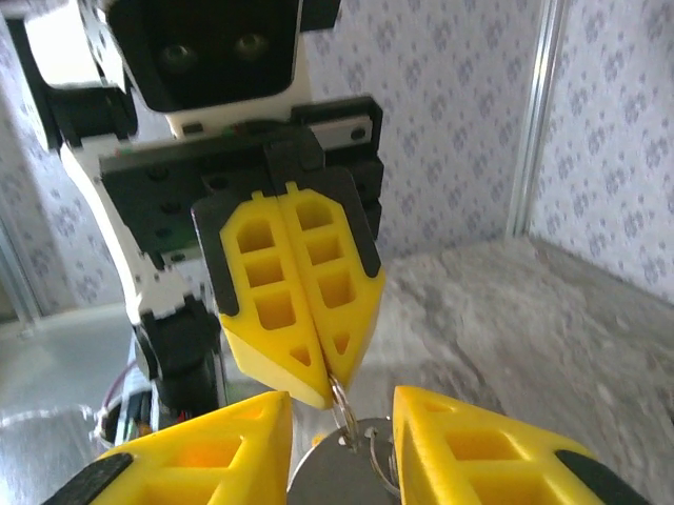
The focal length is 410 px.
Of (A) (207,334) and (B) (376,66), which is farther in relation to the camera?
(B) (376,66)

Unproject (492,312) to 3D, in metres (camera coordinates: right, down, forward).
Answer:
(0.253, 0.099, 0.675)

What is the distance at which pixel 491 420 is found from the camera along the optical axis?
0.241 feet

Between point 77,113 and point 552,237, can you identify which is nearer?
point 77,113

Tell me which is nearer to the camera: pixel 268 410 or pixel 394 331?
pixel 268 410

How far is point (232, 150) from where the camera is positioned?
0.135 meters

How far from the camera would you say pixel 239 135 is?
0.141 meters

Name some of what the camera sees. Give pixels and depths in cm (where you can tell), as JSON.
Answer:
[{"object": "keyring", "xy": [339, 400]}, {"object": "round grey metal disc", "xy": [342, 473], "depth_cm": 10.8}]

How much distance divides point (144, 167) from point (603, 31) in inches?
35.24

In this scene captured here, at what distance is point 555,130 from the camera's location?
0.869m

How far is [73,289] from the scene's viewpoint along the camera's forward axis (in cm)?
72.7

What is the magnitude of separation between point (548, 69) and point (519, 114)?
0.097 meters

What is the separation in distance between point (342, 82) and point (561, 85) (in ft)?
1.521

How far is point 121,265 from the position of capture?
0.441 metres

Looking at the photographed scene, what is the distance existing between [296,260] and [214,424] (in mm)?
57

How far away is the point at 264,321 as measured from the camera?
121mm

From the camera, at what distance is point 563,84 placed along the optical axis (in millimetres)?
831

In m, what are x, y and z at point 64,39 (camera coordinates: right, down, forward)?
(-0.223, -0.174, 0.332)
